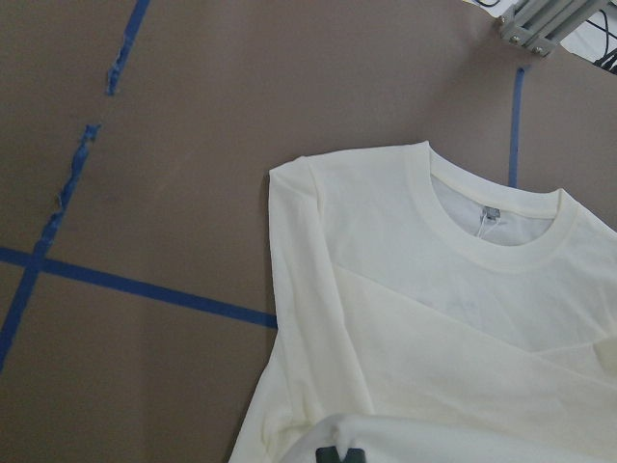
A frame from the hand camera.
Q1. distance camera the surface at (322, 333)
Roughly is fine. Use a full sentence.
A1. The camera is separated from the surface at (322, 333) by 347 millimeters.

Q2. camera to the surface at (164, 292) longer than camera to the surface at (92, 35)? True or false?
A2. false

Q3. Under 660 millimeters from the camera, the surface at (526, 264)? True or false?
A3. true

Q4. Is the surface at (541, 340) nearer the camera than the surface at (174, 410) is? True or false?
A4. false

